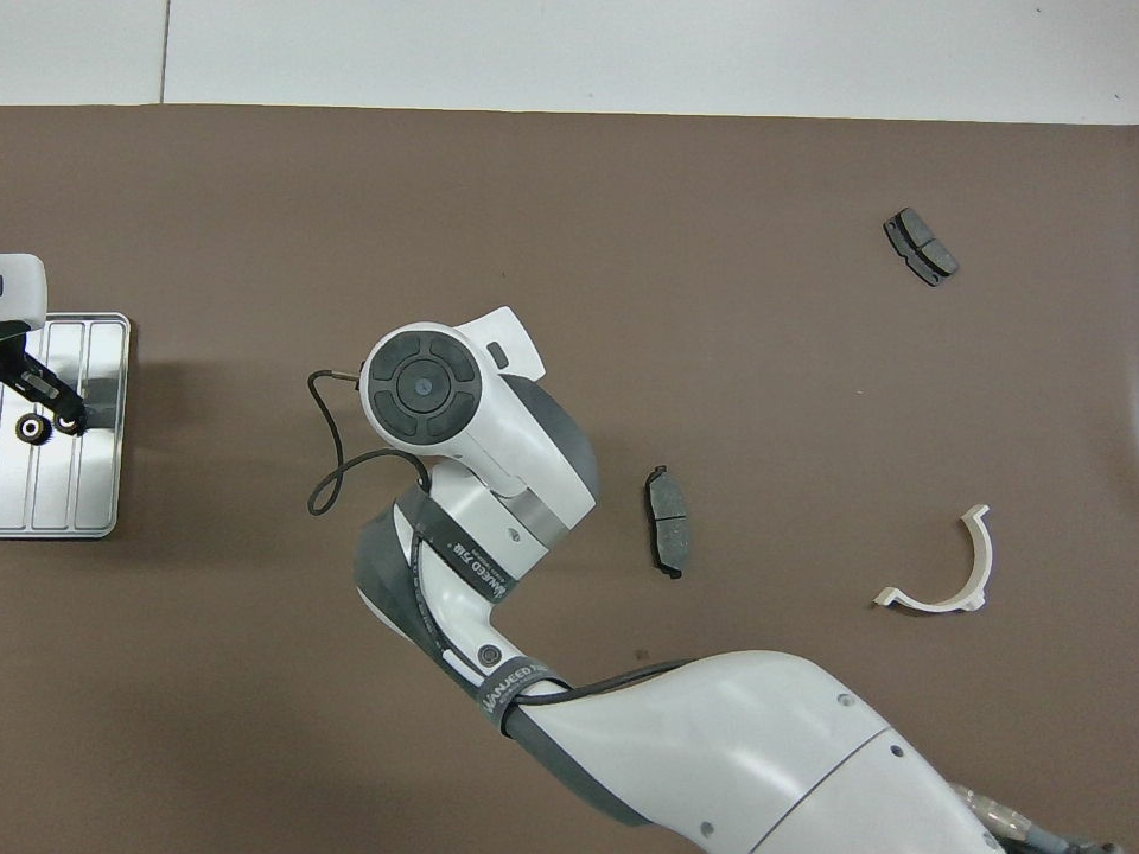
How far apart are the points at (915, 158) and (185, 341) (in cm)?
84.4
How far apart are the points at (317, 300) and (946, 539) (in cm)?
72.4
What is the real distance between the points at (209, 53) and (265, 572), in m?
0.598
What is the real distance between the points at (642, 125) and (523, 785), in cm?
73.1
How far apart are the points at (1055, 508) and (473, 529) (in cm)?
70.9
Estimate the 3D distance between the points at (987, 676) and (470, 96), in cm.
84.7
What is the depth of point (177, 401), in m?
0.881
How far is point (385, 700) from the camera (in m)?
0.844
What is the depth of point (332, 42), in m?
0.941
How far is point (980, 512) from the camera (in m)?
0.861
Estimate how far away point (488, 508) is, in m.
0.521
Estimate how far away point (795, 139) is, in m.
0.929
